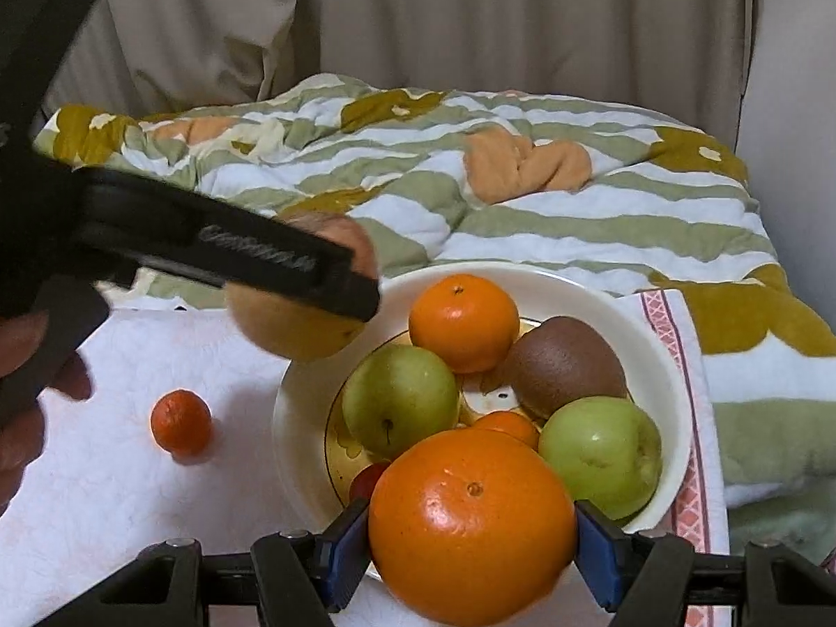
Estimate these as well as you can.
1. which way does the big orange at x=470, y=526 need to move to get to the small mandarin? left or right?
left
2. would the kiwi travel farther from the camera or closer to it on its way to the big orange at x=470, y=526?
closer
3. Versus the kiwi, is the small mandarin further right or further left in the image?
left
4. Depth from the camera, the small mandarin as reference: is the big orange at x=470, y=526 farther or closer?
closer
5. To bring the kiwi to the pale pink cloth at x=134, y=501, should the robot move it toward the left or the right side of the image?
left
6. Picture-wise, does getting the big orange at x=470, y=526 to the small mandarin require moving it down or up?
up
7. Suppose the pale pink cloth at x=134, y=501 doesn't move. Would the big orange at x=470, y=526 have to travel farther from the camera or closer to the camera to reach it?
farther
